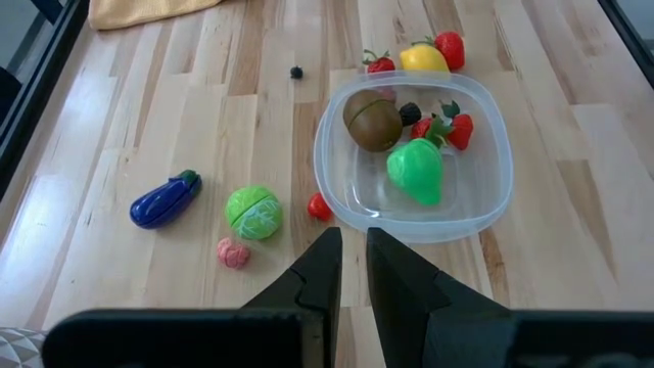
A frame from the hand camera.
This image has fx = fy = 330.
Question: Splitting the photo down the middle, which half would be wrong to throw away if the purple eggplant is needed, right or left?
Answer: left

Question: If you reflected this image in a mirror held along its side edge, would the reflection show the purple eggplant to the left or right of the dark berry at 410,112?
Answer: right

Question: If a cursor that belongs on the red strawberry at 459,130 sat on the small red berry at 319,208 instead, which way would it be off, right or left?
Answer: left

Question: Moving a pointer rightward across the image, is the small red berry at 319,208 reached after the red strawberry at 459,130?
Answer: no

Question: Sweeping a ruler's edge bottom-to-top across the picture, which object does it meet first, the purple eggplant or the red strawberry at 459,130?
Answer: the purple eggplant

